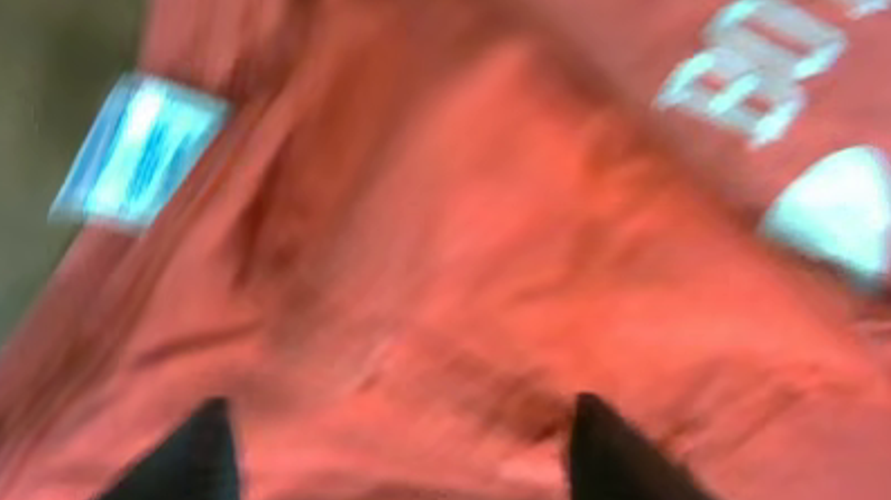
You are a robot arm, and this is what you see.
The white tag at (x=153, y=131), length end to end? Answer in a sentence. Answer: The physical length of the white tag at (x=153, y=131) comes to roughly 4.0 centimetres.
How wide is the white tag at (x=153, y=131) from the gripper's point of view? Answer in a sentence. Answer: The span of the white tag at (x=153, y=131) from edge to edge is 2.6 centimetres.
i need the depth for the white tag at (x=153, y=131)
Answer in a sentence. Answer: The range from the camera to the white tag at (x=153, y=131) is 18.8 centimetres.
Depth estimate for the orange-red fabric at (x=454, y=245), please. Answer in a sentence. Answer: In this image, the depth of the orange-red fabric at (x=454, y=245) is roughly 21.0 centimetres.
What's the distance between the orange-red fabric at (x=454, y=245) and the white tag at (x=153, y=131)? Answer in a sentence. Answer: A string stretched from the orange-red fabric at (x=454, y=245) to the white tag at (x=153, y=131) would measure 8.8 centimetres.
